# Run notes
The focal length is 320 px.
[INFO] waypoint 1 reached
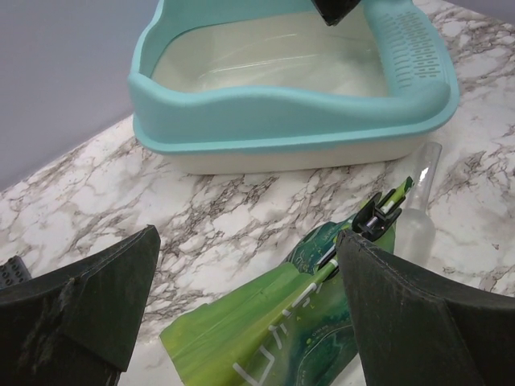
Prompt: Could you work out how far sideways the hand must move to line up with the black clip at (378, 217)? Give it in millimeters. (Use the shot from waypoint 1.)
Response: right by 93

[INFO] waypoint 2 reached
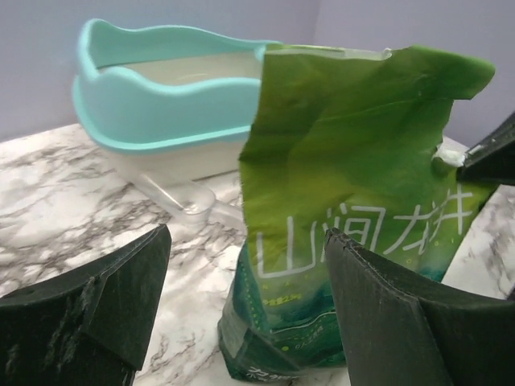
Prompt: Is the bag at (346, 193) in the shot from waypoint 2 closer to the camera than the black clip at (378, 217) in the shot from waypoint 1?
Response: Yes

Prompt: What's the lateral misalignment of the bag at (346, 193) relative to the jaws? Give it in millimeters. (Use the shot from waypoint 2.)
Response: right by 56

